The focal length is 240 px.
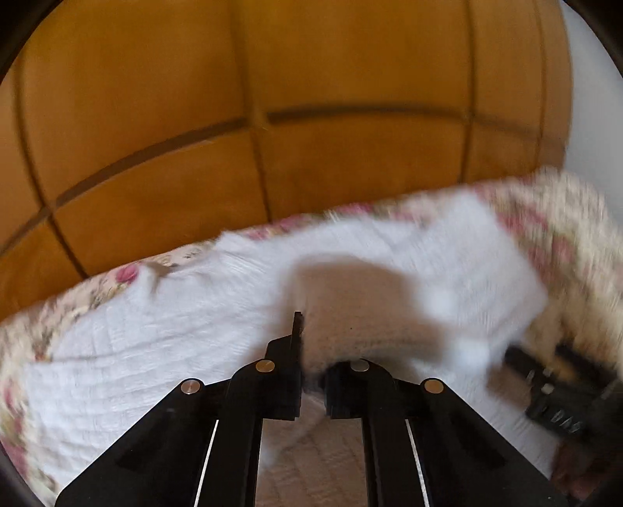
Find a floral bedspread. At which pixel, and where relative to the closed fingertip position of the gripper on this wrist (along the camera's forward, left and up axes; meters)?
[116, 281], offset (0.111, 0.260, 0.007)

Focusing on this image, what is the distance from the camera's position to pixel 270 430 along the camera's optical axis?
4.55 inches

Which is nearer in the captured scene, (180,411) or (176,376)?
(180,411)

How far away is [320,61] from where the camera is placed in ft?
0.713

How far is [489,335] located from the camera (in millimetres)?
151

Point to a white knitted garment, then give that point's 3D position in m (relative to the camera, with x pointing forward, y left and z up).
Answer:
(155, 343), at (0.160, 0.130, -0.069)

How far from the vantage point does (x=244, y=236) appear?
0.252 m

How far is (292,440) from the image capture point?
111 mm

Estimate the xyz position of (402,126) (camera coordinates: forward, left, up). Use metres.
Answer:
(0.298, -0.134, 0.200)

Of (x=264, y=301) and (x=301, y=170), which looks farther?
(x=301, y=170)

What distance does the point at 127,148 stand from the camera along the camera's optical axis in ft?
0.691

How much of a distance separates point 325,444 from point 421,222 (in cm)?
25.9

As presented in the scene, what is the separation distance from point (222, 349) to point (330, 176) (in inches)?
10.40

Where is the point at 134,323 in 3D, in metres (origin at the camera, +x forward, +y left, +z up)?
(0.166, 0.157, -0.056)

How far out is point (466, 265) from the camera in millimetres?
210

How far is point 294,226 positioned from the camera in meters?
0.286

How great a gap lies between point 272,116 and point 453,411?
310 mm

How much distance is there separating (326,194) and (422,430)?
32.2cm

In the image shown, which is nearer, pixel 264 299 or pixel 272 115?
pixel 264 299
